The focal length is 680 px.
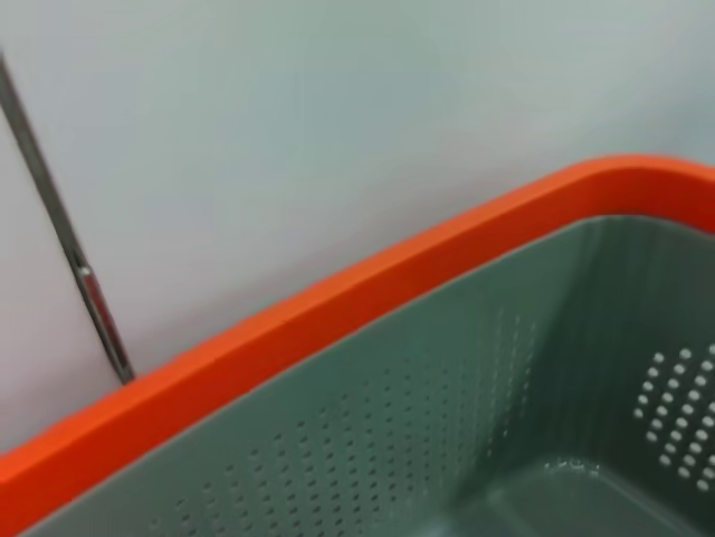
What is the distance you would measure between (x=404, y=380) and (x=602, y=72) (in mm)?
158

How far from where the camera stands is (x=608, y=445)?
14.57 inches

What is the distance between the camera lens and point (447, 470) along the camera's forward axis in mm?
346

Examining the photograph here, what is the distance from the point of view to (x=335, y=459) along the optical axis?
285 millimetres

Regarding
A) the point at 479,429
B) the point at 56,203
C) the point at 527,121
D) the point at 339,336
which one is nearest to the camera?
the point at 56,203

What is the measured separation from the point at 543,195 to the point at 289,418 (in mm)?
130

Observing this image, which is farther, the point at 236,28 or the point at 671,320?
the point at 671,320

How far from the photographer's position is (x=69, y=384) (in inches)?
9.30

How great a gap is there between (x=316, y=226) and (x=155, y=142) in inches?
2.86

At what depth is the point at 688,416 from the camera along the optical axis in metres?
0.324

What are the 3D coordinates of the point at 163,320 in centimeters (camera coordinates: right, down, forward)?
(-6.6, 1.7, 24.1)

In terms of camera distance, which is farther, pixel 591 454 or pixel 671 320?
pixel 591 454

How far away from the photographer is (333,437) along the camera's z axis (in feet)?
0.905

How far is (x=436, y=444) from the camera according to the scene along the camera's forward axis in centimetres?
32.6

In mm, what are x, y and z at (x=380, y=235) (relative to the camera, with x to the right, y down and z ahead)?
(12, -16, 279)

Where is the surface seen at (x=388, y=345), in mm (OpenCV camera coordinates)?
(15, 28, 264)

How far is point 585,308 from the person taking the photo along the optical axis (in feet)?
1.037

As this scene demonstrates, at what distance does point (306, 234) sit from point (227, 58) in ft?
0.246

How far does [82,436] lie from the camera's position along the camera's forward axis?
0.663 ft

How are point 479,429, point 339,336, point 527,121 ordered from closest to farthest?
1. point 339,336
2. point 527,121
3. point 479,429

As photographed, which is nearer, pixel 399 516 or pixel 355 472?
pixel 355 472

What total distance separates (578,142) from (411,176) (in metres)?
0.095
